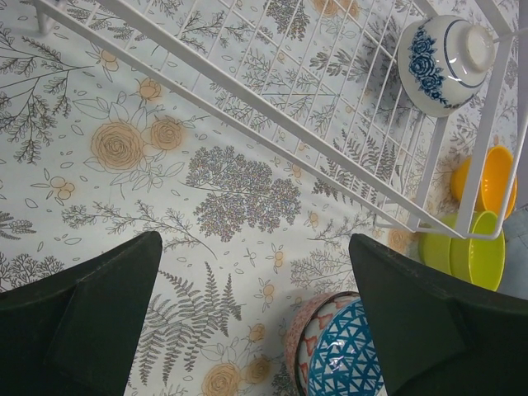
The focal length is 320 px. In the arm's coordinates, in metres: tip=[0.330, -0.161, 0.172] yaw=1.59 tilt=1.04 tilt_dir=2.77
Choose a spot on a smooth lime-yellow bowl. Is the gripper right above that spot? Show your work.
Smooth lime-yellow bowl: at (477, 259)
Spot straight below the gripper: (160, 227)
Gap right in the picture ≈ 0.433 m
Gap up in the picture ≈ -0.051 m
Picture right, in the arm's axes = (cos(yaw), sin(yaw)) = (cos(1.59), sin(1.59)) = (-0.019, 1.000)
Picture up, in the arm's axes = (-sin(yaw), cos(yaw)) = (-1.000, -0.019)
Move = gap right · picture right + gap up · picture up = 0.433 · (-0.019, 1.000) + (-0.051) · (-1.000, -0.019) = (0.043, 0.434) m
New position = tip + move = (0.330, -0.161) + (0.043, 0.434) = (0.373, 0.273) m
Distance to move = √(0.043² + 0.434²) = 0.436 m
Lined up (within 0.02 m)? 0.436 ≥ 0.02, so no
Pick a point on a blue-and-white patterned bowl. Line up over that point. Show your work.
Blue-and-white patterned bowl: at (446, 53)
Spot straight below the gripper: (160, 227)
Gap right in the picture ≈ 0.263 m
Gap up in the picture ≈ 0.181 m
Picture right, in the arm's axes = (cos(yaw), sin(yaw)) = (cos(1.59), sin(1.59)) = (-0.019, 1.000)
Picture up, in the arm's axes = (-sin(yaw), cos(yaw)) = (-1.000, -0.019)
Move = gap right · picture right + gap up · picture up = 0.263 · (-0.019, 1.000) + 0.181 · (-1.000, -0.019) = (-0.186, 0.260) m
New position = tip + move = (0.330, -0.161) + (-0.186, 0.260) = (0.144, 0.099) m
Distance to move = √((-0.186)² + 0.260²) = 0.320 m
Lined up before the move (within 0.02 m)? 0.320 ≥ 0.02, so no
